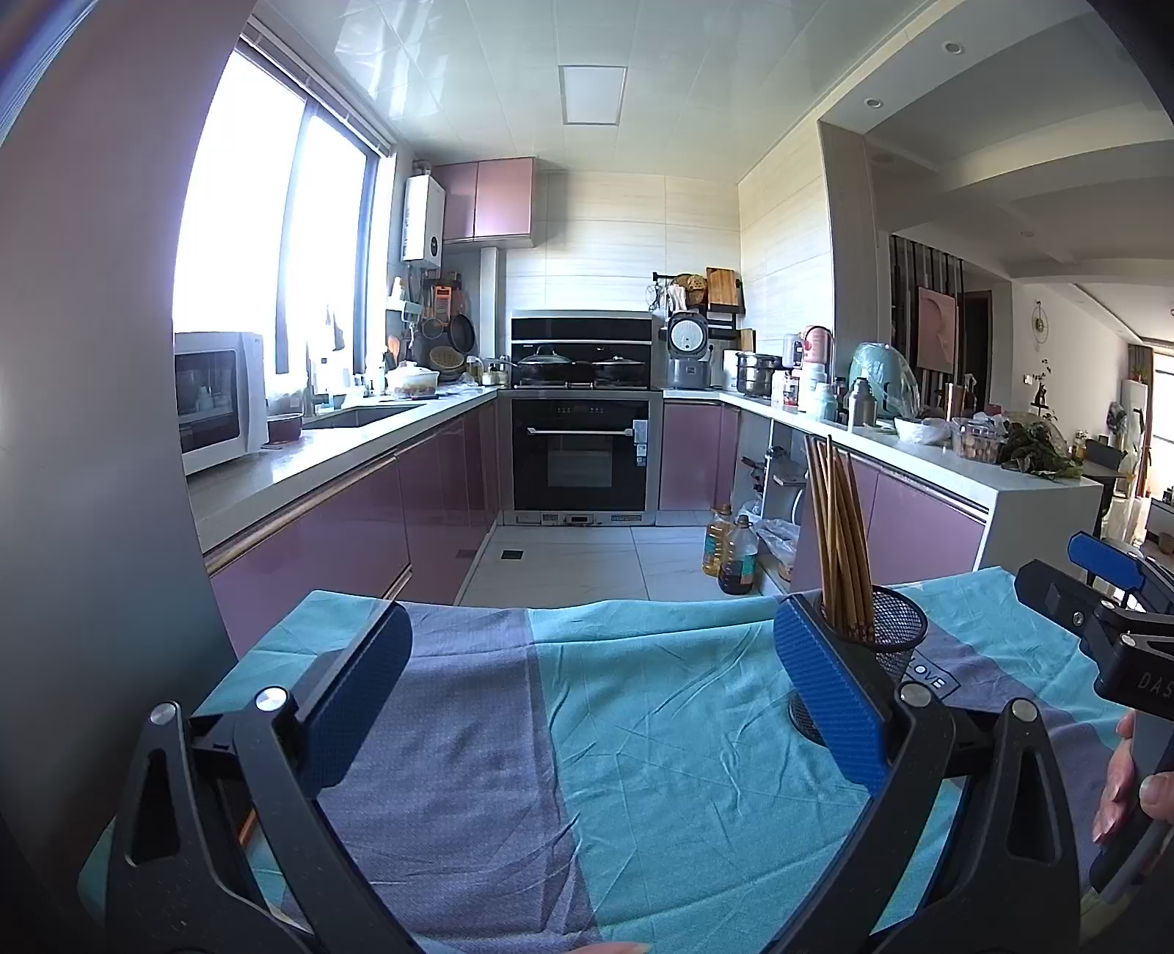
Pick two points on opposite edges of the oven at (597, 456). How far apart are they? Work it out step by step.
True size ~ 89.1 cm
Edge pixels: (503, 455), (659, 458)
Size in pixels = sqrt((659 - 503)**2 + (458 - 455)**2) = 156 px
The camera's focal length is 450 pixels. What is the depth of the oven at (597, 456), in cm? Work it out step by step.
Distance from the camera = focal length * true size / size in pixels = 450 * 89.1 / 156 = 257.0 cm
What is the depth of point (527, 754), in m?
0.269
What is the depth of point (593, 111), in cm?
179.2
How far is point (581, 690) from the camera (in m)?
0.337
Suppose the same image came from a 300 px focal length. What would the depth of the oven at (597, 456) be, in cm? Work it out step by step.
Distance from the camera = focal length * true size / size in pixels = 300 * 89.1 / 156 = 171.3 cm
